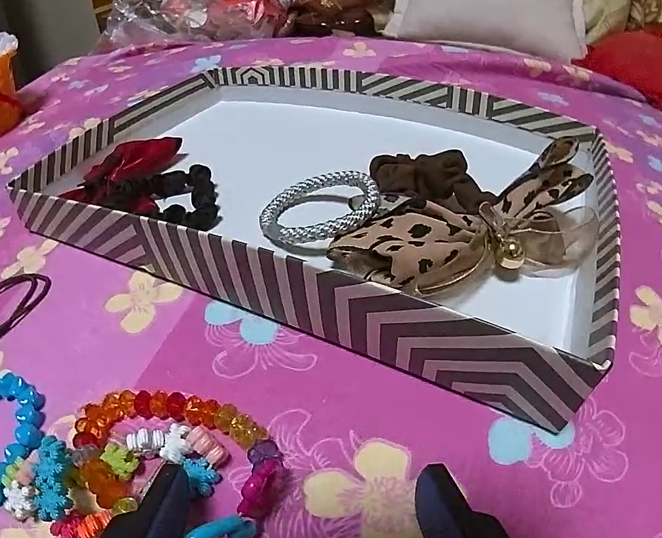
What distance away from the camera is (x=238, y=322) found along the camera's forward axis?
173 millimetres

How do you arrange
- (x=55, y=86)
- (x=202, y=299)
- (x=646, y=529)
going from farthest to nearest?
(x=55, y=86)
(x=202, y=299)
(x=646, y=529)

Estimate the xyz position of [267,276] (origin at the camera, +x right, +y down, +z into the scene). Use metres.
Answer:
(-0.022, 0.003, 0.152)

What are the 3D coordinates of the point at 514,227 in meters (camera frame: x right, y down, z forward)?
(0.080, -0.021, 0.181)

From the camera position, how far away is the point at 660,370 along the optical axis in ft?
0.481

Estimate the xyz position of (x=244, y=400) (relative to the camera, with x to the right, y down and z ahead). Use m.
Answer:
(-0.030, 0.045, 0.144)

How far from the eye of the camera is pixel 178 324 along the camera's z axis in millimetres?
173

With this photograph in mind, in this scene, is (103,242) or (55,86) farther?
(55,86)

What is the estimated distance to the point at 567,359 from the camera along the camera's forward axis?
106 millimetres

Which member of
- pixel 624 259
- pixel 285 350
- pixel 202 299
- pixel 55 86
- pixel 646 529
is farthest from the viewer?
pixel 55 86

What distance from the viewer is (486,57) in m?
0.454

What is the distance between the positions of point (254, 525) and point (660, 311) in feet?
0.681

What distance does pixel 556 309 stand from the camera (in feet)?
0.562

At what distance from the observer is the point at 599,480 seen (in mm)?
113

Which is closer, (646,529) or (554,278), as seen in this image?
(646,529)

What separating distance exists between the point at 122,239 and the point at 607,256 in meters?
0.210

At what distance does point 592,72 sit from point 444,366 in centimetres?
61.9

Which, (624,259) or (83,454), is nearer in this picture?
(83,454)

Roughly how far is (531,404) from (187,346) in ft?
0.420

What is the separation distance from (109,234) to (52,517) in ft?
0.439

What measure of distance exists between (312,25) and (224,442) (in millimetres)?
924

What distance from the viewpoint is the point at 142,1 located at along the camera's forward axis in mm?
805

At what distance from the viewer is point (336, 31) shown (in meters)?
0.832
